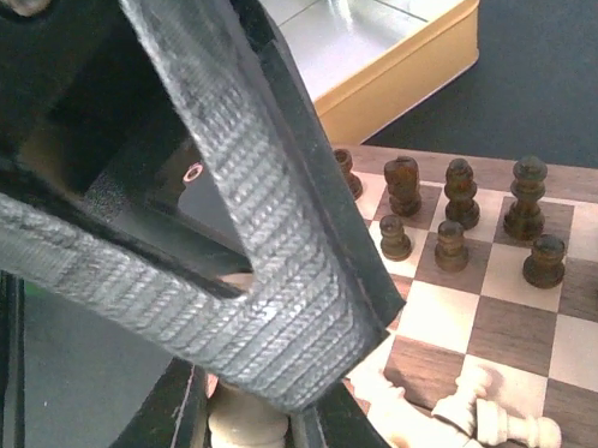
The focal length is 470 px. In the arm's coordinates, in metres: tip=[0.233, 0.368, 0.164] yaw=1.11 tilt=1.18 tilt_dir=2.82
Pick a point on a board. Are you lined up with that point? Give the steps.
Board: at (548, 344)
Going straight down, the gripper lands at: (246, 370)
Gap right in the picture: about 0.090 m
Gap up in the picture: about 0.047 m
Picture right, in the arm's axes = (cos(yaw), sin(yaw)) = (cos(1.11), sin(1.11)) = (0.445, 0.896)
Picture up, in the arm's axes = (-sin(yaw), cos(yaw)) = (-0.896, 0.445)
Move = gap right * picture right + gap up * picture up = 0.090 * (0.445, 0.896) + 0.047 * (-0.896, 0.445) = (-0.002, 0.102) m
New position = tip + move = (0.233, 0.368) + (-0.002, 0.102) = (0.231, 0.470) m
Length of the move = sqrt((-0.002)^2 + 0.102^2) = 0.102 m
Lined up (within 0.02 m)? 0.102 >= 0.02, so no
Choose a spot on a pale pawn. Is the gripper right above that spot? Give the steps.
Pale pawn: at (497, 426)
Going straight down, the gripper lands at: (246, 370)
Gap right in the picture: about 0.059 m
Gap up in the picture: about 0.014 m, ignoring height (the point only appears below the landing spot because of the viewpoint)
Picture right, in the arm's axes = (cos(yaw), sin(yaw)) = (cos(1.11), sin(1.11)) = (0.445, 0.896)
Picture up, in the arm's axes = (-sin(yaw), cos(yaw)) = (-0.896, 0.445)
Move = gap right * picture right + gap up * picture up = 0.059 * (0.445, 0.896) + 0.014 * (-0.896, 0.445) = (0.014, 0.059) m
New position = tip + move = (0.233, 0.368) + (0.014, 0.059) = (0.247, 0.427) m
Length of the move = sqrt(0.014^2 + 0.059^2) = 0.061 m
Lined up (within 0.02 m)? 0.061 >= 0.02, so no
